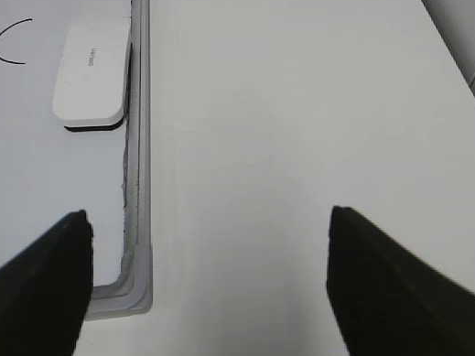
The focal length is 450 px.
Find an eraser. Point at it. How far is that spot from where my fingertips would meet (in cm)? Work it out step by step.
Where the fingertips would meet: at (208, 239), depth ≈ 12.1 cm
Eraser: at (91, 73), depth ≈ 40.4 cm
Forward = object depth − fingertip depth = 40.4 − 12.1 = 28.3 cm
Right of the fingertips ≈ -10.7 cm
Down from the fingertips ≈ -9.0 cm
Total distance = √(forward² + right² + down²) = √(28.3² + (-10.7)² + (-9.0)²) = 31.6 cm
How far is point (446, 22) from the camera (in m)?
0.504
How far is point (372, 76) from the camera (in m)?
0.422
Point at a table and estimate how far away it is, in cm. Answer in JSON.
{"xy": [283, 125], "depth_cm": 39.0}
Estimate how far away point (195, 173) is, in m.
0.364
